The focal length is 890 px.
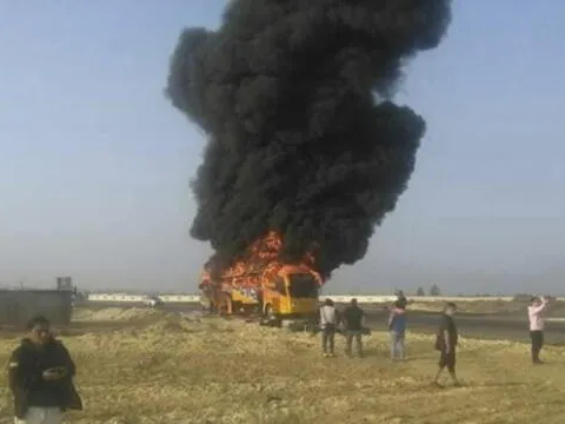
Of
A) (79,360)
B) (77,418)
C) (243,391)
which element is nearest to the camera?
(77,418)

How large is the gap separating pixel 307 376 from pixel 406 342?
1105 cm

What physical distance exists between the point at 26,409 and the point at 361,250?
3637cm

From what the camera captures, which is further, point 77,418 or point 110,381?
point 110,381

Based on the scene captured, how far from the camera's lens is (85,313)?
6305 centimetres

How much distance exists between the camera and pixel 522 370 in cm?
1993

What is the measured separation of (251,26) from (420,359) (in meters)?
25.9

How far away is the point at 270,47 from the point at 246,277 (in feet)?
38.2

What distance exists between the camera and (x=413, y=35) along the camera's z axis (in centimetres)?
4369

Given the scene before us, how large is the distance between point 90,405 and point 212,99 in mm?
31996

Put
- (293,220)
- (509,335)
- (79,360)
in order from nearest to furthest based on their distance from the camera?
1. (79,360)
2. (509,335)
3. (293,220)

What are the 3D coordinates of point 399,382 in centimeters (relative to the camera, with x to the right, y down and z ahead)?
(232, 336, 1755)

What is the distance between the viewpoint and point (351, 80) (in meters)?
43.1

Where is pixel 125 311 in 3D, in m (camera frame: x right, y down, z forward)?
(-10.34, 6.55, 58.95)

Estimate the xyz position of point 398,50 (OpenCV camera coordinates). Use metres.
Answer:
(5.77, -8.06, 44.21)

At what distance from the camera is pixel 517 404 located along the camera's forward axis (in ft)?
47.0

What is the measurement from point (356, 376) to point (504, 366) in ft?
13.6

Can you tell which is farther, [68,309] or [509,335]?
[68,309]

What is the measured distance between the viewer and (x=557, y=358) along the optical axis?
22650 mm

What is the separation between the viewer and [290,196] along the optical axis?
4388 cm

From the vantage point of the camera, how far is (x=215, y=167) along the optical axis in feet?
156

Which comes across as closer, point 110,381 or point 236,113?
point 110,381

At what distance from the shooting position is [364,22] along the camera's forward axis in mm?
43004
